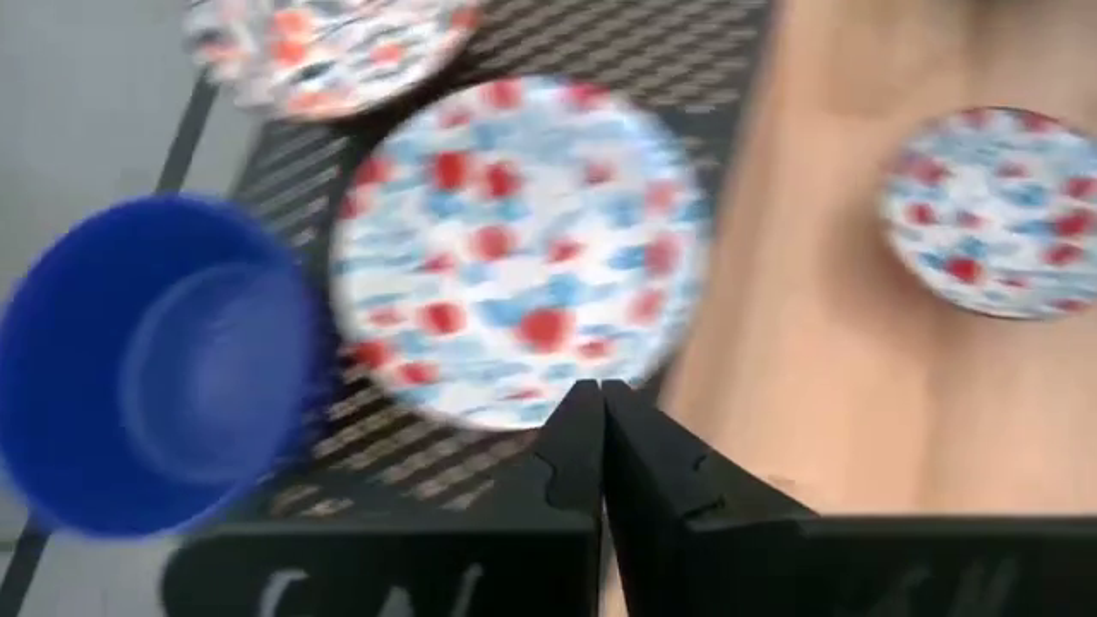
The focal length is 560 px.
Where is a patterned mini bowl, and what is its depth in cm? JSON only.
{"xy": [317, 59], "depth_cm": 24.9}
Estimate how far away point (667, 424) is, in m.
0.082
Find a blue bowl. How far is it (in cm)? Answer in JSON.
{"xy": [161, 345], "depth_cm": 23.3}
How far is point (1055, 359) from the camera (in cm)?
32.3
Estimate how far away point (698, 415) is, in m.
0.343
